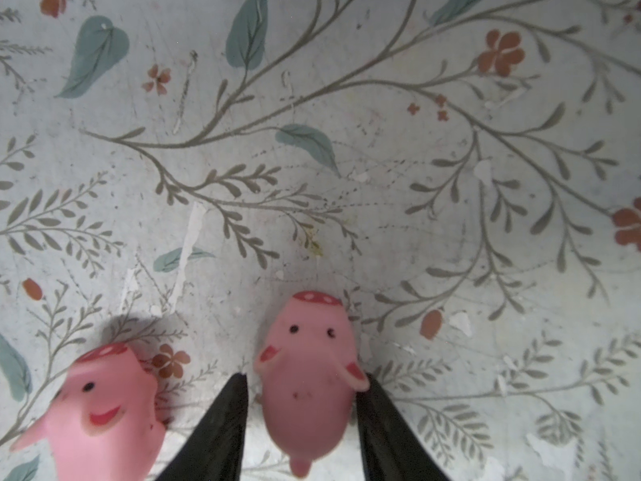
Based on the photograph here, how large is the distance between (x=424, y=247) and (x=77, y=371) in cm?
12.7

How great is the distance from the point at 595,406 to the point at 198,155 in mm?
171

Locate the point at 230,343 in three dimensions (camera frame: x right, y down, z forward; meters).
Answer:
(-0.035, 0.038, 0.104)

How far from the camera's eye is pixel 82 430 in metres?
0.078

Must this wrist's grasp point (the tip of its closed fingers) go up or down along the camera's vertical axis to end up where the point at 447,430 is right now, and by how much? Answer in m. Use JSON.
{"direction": "down", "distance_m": 0.019}

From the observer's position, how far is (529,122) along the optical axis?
0.100 m

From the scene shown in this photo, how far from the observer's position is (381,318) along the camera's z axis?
0.343 feet

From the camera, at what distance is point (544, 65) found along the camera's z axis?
9.9 centimetres

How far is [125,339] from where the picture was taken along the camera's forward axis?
0.340 ft

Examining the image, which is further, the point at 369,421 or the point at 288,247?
the point at 288,247

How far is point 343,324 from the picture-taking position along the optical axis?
0.284 feet

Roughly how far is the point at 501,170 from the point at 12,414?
0.701 ft

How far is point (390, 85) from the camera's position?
9.8 centimetres

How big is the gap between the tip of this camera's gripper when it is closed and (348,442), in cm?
3.4

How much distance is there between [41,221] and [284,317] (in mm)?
104

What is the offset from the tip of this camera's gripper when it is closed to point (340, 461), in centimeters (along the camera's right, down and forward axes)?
(1.5, 3.3, 1.3)

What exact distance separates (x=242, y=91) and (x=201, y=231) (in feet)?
0.169

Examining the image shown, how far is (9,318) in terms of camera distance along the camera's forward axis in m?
0.102

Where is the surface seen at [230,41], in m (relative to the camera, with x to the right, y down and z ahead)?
(-0.033, -0.069, 0.096)

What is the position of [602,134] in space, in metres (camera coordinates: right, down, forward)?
(0.098, -0.035, 0.101)

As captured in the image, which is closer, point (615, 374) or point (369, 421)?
point (369, 421)

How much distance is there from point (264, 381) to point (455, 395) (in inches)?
2.90

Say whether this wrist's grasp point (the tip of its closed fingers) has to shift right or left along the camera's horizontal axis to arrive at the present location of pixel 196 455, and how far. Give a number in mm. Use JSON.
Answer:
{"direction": "left", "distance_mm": 20}

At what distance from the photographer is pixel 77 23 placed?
0.309 feet
